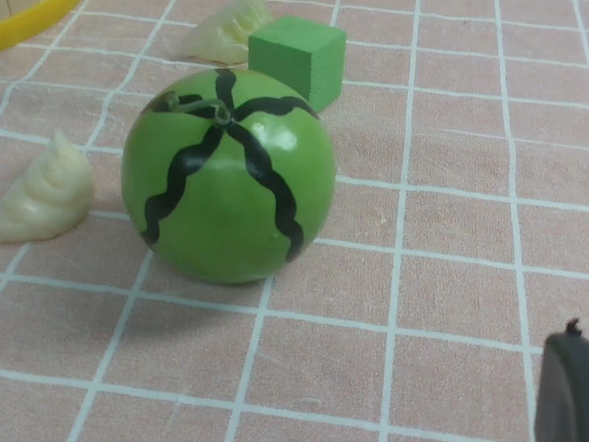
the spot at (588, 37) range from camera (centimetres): 41.6
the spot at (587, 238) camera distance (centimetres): 30.1
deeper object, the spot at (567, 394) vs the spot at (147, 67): spot at (147, 67)
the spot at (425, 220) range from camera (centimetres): 30.6
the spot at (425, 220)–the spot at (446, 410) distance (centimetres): 9.0
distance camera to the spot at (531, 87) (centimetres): 37.8
